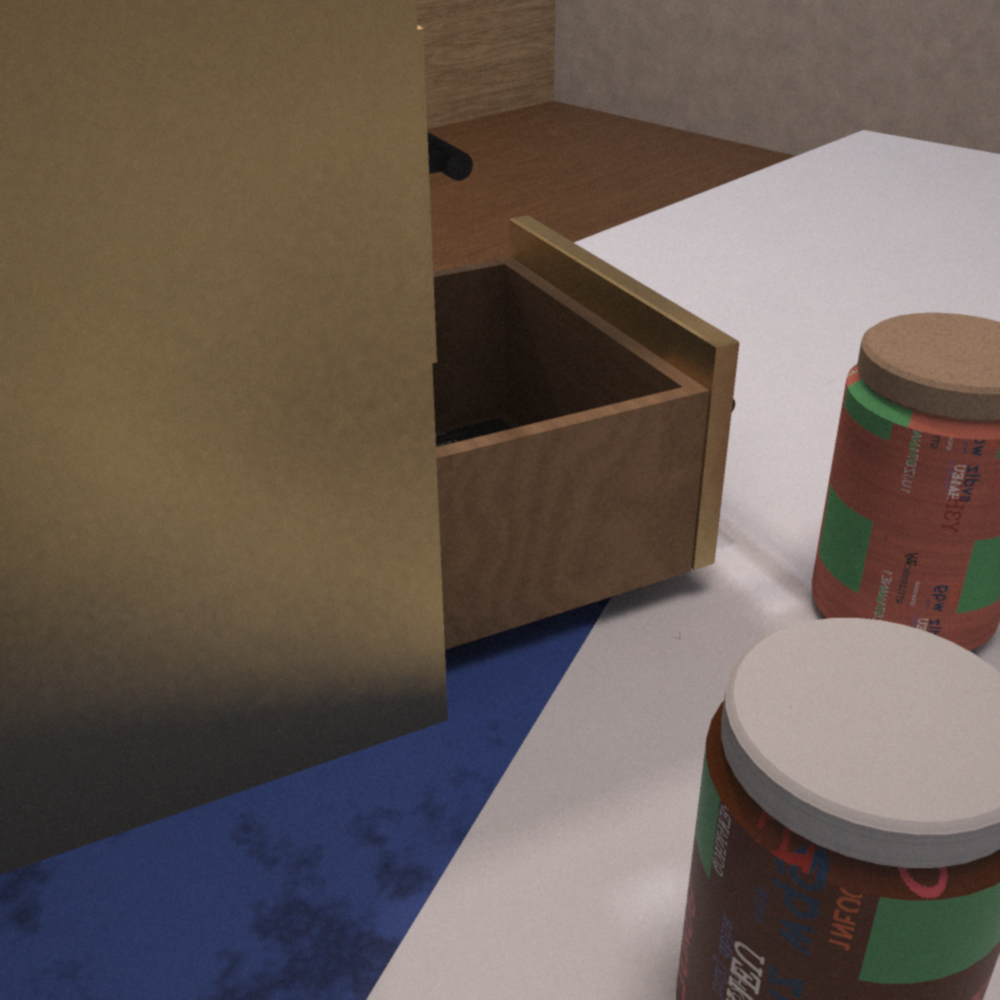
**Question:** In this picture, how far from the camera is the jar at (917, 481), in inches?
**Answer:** 17.8

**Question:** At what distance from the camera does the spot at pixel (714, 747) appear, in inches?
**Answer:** 11.6

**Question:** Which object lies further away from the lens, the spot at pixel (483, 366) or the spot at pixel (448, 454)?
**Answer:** spot at pixel (483, 366)

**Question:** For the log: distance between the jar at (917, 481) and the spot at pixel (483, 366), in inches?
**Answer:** 10.6

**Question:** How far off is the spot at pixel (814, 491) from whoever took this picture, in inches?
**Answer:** 24.6

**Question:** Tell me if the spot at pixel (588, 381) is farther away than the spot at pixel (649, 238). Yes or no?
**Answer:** no

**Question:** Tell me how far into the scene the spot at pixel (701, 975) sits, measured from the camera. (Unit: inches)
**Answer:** 12.5

